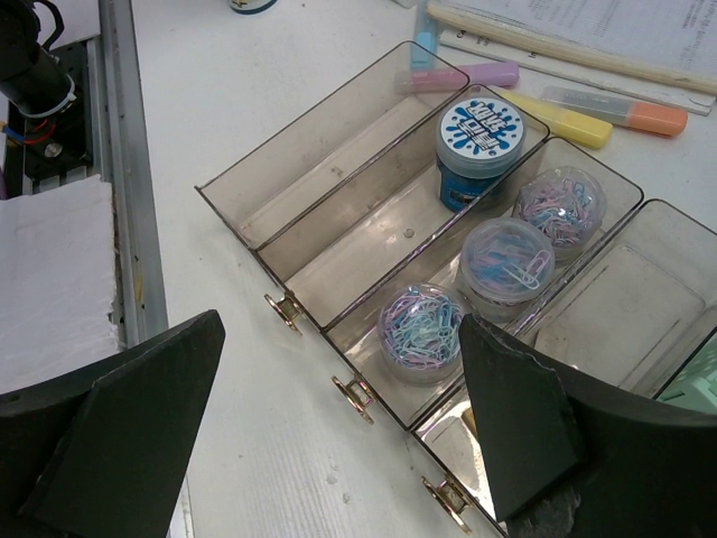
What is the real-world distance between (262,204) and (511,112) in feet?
0.727

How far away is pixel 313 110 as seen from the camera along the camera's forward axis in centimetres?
36.2

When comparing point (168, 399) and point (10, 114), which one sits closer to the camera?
point (168, 399)

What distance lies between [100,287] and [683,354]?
46.4cm

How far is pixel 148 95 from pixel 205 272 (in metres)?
0.251

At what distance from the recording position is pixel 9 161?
48.0cm

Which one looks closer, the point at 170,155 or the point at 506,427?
the point at 506,427

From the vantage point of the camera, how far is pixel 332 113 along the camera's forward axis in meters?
0.380

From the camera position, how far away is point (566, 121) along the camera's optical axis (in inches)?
14.82

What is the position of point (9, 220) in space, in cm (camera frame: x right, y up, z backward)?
(-35.4, 5.6, -43.9)

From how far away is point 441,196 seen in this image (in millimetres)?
366

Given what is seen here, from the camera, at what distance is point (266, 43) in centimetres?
50.0

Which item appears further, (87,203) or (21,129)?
(21,129)

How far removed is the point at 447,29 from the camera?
1.491ft

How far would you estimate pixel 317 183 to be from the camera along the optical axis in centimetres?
40.4

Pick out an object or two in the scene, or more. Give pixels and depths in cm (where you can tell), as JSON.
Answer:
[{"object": "yellow-and-orange highlighter", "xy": [605, 111], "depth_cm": 37.7}, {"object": "pink highlighter", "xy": [495, 74], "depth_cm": 40.9}, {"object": "blue highlighter", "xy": [424, 40]}]

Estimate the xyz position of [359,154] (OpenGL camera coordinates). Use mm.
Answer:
(0, 114, -412)

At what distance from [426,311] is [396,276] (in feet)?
0.102
